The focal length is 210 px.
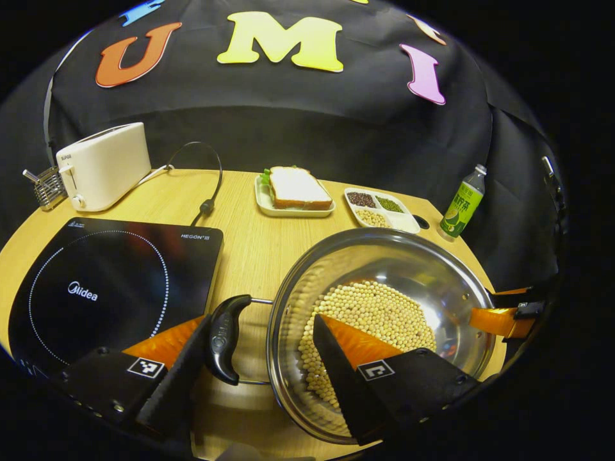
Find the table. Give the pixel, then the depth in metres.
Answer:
(246,243), 0.266 metres

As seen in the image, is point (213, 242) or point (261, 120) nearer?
point (213, 242)

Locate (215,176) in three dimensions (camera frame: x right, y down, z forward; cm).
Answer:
(-20.5, -14.3, 41.8)

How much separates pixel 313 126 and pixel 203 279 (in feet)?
1.627

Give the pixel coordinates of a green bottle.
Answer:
[462,205]

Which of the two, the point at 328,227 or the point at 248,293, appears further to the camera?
the point at 328,227

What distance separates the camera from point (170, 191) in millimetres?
338

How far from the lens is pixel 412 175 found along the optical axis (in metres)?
0.600

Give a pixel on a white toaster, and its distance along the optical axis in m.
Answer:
[102,167], 0.200 m

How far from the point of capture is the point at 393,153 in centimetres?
56.2

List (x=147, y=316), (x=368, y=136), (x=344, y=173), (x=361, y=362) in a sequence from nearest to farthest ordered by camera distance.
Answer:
(x=361, y=362) < (x=147, y=316) < (x=368, y=136) < (x=344, y=173)

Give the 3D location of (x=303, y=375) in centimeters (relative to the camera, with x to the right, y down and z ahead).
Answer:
(0.4, 13.5, 12.9)

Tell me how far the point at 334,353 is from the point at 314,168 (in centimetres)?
54.1

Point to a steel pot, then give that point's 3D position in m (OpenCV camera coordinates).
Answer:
(426,269), at (0.156, 0.054, 0.226)

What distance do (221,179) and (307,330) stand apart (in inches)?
14.72

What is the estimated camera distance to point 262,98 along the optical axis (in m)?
0.403

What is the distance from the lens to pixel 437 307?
0.206m

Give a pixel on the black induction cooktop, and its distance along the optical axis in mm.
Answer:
[112, 288], 113 mm

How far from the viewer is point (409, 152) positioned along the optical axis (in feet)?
1.814

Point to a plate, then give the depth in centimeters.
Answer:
[295, 212], 32.8 centimeters

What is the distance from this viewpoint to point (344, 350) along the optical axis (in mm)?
95

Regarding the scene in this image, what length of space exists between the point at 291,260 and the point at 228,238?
3.73 inches

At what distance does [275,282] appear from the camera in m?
0.225
